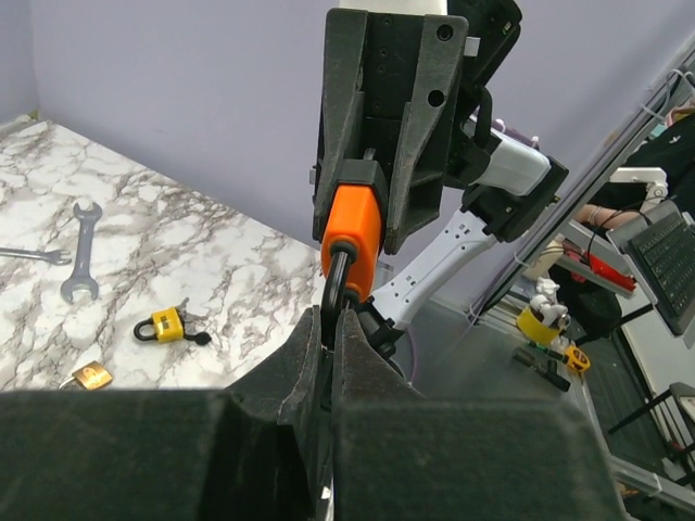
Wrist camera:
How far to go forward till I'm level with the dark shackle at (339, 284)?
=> Around 0.8 centimetres
